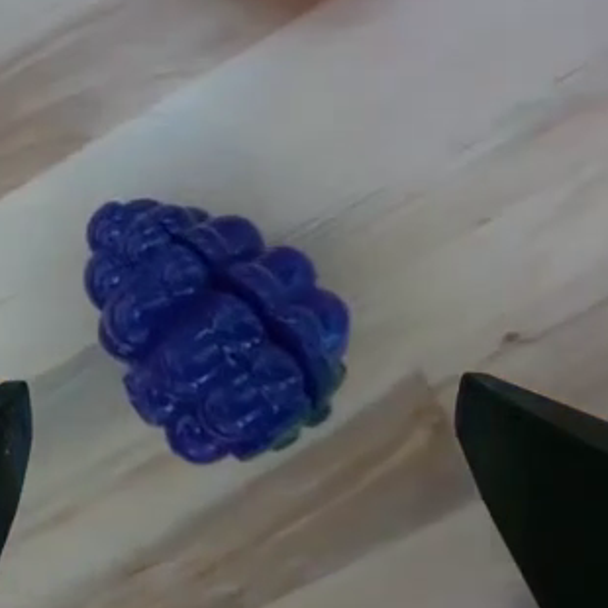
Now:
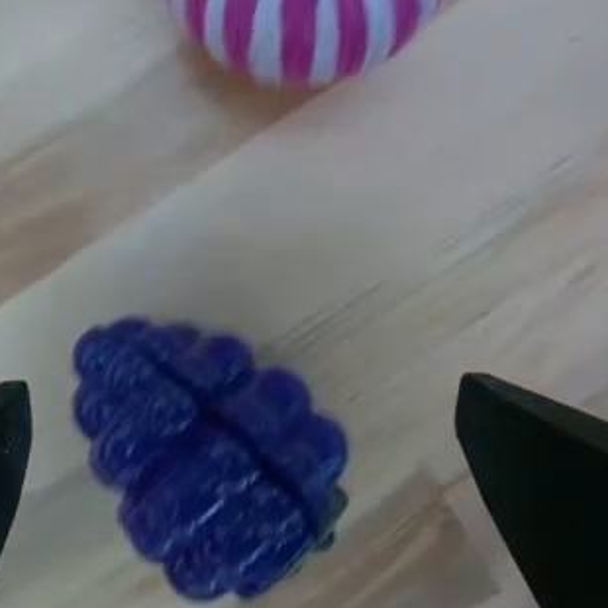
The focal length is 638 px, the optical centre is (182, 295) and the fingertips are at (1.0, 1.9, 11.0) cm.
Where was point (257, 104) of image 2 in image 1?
out of view
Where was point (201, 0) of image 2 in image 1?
out of view
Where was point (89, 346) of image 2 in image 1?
[103, 220]
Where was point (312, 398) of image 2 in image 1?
[317, 276]
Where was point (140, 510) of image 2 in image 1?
[145, 374]
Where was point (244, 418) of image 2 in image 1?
[251, 282]
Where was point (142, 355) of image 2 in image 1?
[156, 225]
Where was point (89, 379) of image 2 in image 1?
[102, 249]
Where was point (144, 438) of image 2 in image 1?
[152, 302]
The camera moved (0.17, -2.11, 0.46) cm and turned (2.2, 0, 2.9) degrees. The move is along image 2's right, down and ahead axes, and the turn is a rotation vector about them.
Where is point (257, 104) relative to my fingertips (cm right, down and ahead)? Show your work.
In image 1: out of view, so can't triangulate
Estimated depth ≈ 14.9 cm
Right of the camera = (x − centre x) × depth / focal length = (257 − 182) × 14.9 / 638 = 1.8 cm
Down from the camera = (y − centre y) × depth / focal length = (104 − 295) × 14.9 / 638 = -4.5 cm
Offset = (right, down, depth) − fingertips = (1.8, -4.5, 14.9) − (1.0, 1.9, 11.0) = (0.8, -6.4, 3.9) cm
Between the fingers? no
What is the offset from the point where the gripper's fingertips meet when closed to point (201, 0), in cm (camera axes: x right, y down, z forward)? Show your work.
In image 1: out of view, so can't triangulate
Estimated depth ≈ 11.1 cm
Right of the camera = (x − centre x) × depth / focal length = (201 − 182) × 11.1 / 638 = 0.3 cm
Down from the camera = (y − centre y) × depth / focal length = (0 − 295) × 11.1 / 638 = -5.1 cm
Offset = (right, down, depth) − fingertips = (0.3, -5.1, 11.1) − (1.0, 1.9, 11.0) = (-0.7, -7.0, 0.1) cm
Between the fingers? no
